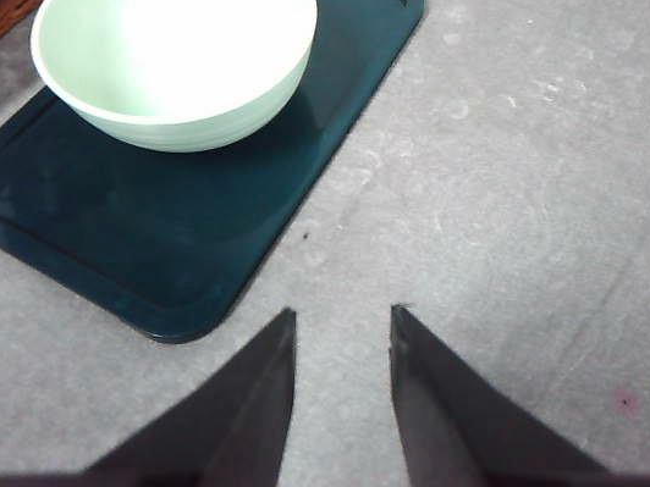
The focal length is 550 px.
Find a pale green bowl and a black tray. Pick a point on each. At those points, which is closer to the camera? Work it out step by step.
Pale green bowl: pixel (174, 23), depth ~ 31.3 cm
Black tray: pixel (186, 244), depth ~ 26.7 cm
Comparison: 26.7 < 31.3
Closer: black tray
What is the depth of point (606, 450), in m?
0.226
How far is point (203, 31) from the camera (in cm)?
31.7
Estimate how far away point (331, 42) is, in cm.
33.9
